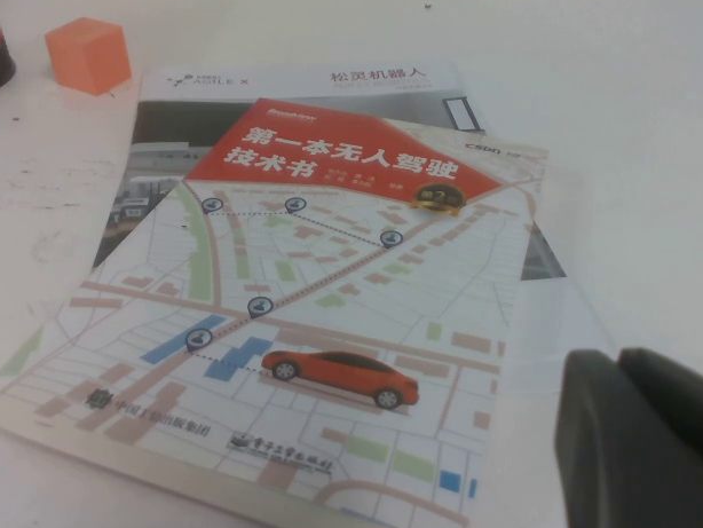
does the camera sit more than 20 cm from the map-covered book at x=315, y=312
Yep
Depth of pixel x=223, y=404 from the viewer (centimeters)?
Depth: 24.3 cm.
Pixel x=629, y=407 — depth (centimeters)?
That's 9.3 cm.
